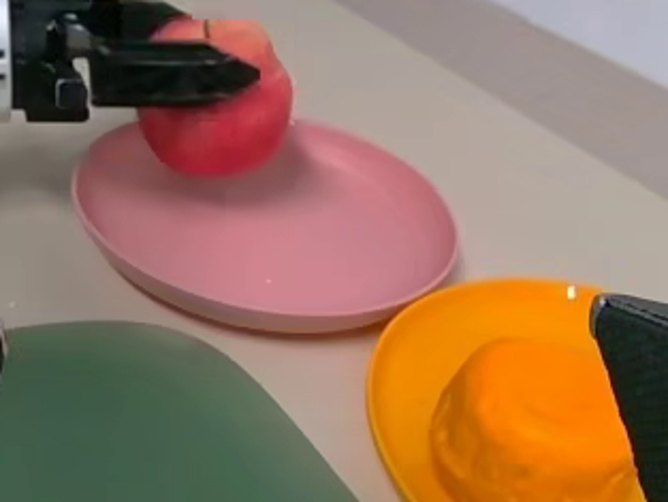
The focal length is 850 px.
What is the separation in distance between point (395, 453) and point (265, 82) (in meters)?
0.191

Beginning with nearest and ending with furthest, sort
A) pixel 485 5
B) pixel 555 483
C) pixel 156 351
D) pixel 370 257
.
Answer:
pixel 555 483
pixel 156 351
pixel 370 257
pixel 485 5

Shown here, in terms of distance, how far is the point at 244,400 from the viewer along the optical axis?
327 mm

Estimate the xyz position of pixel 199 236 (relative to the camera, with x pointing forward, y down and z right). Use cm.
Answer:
(41.0, -0.7, -6.6)

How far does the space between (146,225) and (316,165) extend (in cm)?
12.5

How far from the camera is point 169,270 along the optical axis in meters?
0.381

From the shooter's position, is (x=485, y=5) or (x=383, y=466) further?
(x=485, y=5)

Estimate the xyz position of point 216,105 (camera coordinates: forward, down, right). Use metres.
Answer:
(0.399, -0.068, -0.056)

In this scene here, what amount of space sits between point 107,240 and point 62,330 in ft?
0.191

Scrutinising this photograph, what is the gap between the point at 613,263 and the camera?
0.482 metres

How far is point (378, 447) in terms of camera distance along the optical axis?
1.006 feet

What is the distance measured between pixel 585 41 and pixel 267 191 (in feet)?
1.397

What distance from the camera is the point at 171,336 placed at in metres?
0.347

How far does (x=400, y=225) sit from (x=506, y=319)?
87mm

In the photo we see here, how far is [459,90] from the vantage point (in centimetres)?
67.2

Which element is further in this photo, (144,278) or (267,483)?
(144,278)

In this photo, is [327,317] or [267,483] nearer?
[267,483]

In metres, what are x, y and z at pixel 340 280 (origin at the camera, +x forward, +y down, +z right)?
(0.404, 0.014, 0.002)

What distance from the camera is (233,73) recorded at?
0.389 meters

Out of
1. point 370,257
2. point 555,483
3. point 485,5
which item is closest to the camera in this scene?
point 555,483

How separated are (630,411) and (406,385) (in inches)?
10.00

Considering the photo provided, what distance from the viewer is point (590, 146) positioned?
624mm

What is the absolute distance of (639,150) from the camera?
628 mm
